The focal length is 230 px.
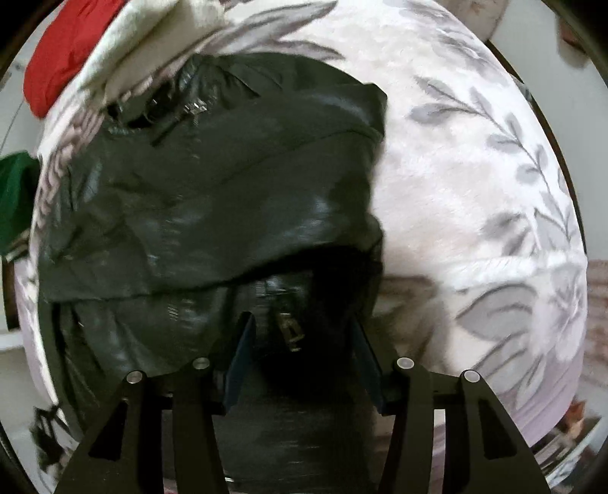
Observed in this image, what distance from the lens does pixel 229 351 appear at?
0.255 feet

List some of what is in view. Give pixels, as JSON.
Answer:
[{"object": "black leather jacket", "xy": [213, 182]}]

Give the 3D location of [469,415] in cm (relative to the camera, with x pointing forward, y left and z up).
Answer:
(4.3, -4.9, -4.6)

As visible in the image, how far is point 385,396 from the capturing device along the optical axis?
6.1 cm

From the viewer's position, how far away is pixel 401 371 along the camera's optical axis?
2.53 inches

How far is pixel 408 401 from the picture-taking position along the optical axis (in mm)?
53

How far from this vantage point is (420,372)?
0.063 m

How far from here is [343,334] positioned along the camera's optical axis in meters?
0.098

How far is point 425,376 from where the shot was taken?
0.061m

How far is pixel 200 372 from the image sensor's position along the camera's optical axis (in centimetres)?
6.6

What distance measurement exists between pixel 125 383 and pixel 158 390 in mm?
13

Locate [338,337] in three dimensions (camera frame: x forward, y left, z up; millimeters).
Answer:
(97, -16, -34)

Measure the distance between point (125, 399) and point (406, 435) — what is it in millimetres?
83
